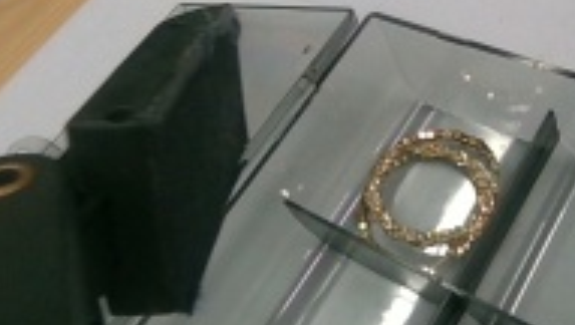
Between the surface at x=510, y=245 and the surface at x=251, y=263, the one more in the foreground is the surface at x=510, y=245.
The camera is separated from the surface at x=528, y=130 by 19.6 cm.
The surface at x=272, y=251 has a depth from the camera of 22.3 cm.
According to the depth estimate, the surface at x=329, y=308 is 20.5 cm from the camera.
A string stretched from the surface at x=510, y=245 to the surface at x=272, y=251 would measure 7.8 cm.
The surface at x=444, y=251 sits 19.8 cm from the camera.
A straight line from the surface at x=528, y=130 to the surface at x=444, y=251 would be 4.6 cm long.
